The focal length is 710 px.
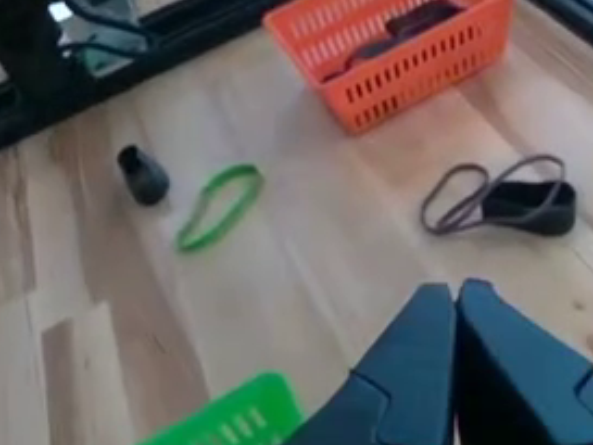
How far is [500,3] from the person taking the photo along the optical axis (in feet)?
1.442

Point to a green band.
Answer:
[218, 205]

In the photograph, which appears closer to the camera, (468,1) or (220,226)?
(220,226)

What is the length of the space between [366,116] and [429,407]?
0.414m

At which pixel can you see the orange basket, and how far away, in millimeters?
[392, 24], 532 millimeters

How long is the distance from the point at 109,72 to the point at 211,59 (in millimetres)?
84

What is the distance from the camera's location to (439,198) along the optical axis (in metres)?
0.419

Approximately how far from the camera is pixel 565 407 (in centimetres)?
6.4

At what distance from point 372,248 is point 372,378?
342 mm

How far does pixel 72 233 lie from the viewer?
0.513 meters

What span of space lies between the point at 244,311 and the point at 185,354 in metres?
0.040

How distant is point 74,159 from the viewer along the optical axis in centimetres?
57.1

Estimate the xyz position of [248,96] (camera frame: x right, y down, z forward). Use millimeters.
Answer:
(-35, -98, 552)

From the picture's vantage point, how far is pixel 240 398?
0.311 metres

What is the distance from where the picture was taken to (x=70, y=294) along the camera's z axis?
0.473 metres

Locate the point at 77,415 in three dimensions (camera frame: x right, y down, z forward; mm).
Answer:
(-117, 105, 408)

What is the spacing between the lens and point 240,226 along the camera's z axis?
1.515 feet

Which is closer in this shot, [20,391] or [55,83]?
[20,391]

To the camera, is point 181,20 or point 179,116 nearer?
point 179,116
